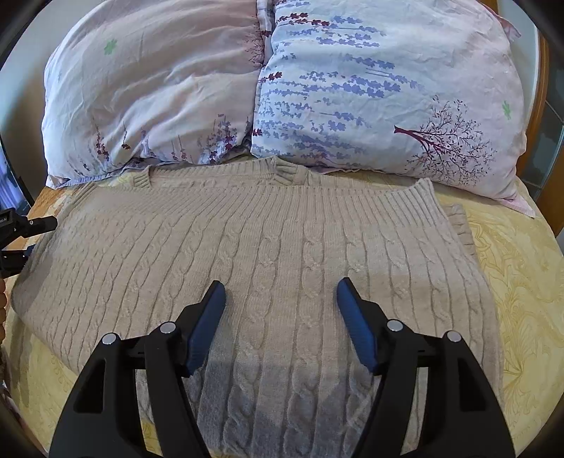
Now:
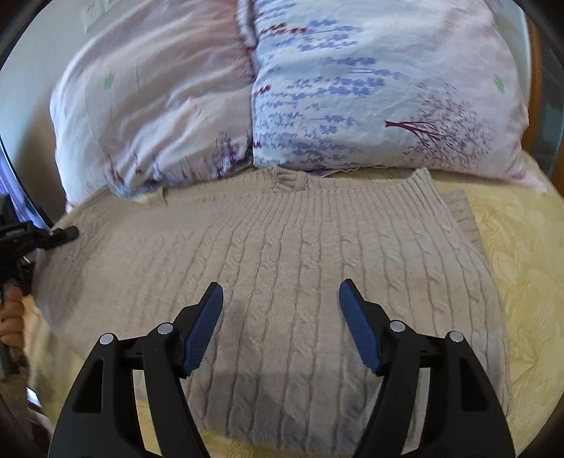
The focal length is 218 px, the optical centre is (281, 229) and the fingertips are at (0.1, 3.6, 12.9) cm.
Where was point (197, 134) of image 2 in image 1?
[195, 113]
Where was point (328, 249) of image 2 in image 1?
[332, 251]
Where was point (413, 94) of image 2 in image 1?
[426, 104]
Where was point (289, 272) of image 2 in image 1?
[290, 272]
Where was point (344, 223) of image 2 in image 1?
[348, 224]
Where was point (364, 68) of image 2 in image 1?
[382, 71]
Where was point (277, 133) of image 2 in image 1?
[282, 123]
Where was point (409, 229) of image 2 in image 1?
[413, 236]
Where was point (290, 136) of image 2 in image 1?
[296, 127]
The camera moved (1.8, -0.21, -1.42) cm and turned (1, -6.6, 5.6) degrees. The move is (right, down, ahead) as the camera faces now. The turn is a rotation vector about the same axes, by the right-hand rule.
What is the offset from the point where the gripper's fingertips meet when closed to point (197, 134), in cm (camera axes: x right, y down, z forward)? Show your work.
In image 1: (195, 113)
Lens distortion: too large to triangulate
Depth by eye ~ 23.9 cm
Right of the camera ~ -10.5 cm
Down from the camera ~ -11.8 cm
Offset = (right, down, depth) - fingertips = (-10.5, -11.8, 23.9) - (0.1, 3.6, 12.9) = (-10.6, -15.4, 11.0) cm
Between the fingers? no
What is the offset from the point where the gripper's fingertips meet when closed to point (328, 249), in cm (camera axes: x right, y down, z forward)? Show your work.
In image 1: (332, 251)
Lens distortion: small
With the camera's turn undone = (332, 251) rotated by (-1, 6.6, -5.6) degrees = (362, 249)
Disparity in x = 362 - 328 = 34 px
Pixels from centre = 362 - 281 = 81 px
Depth = (focal length * move right - pixels from centre * move ahead) / disparity = (218 * 1.8 - 81 * (-1.42)) / 34 = (392.4 - (-115.02)) / 34 = 507.42 / 34 = 14.9 cm
Right of the camera = (x - centre x) * depth / focal length = (328 - 281) * 14.9 / 218 = 3.2 cm
Down from the camera = (y - centre y) * depth / focal length = (249 - 229) * 14.9 / 218 = 1.4 cm
Offset = (right, down, depth) - fingertips = (3.2, 1.4, 14.9) - (0.1, 3.6, 12.9) = (3.1, -2.2, 2.0) cm
Between the fingers? no
